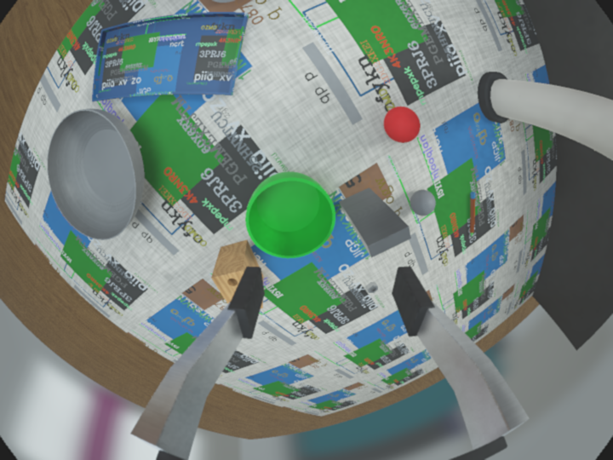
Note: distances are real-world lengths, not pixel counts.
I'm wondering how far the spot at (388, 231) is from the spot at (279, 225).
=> About 15.3 cm.
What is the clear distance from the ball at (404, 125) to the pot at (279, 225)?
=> About 10.6 cm.
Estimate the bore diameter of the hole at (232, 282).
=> About 1.4 cm.
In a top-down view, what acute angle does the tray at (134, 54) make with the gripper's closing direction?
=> About 12 deg.
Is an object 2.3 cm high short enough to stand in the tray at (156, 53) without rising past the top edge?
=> No.
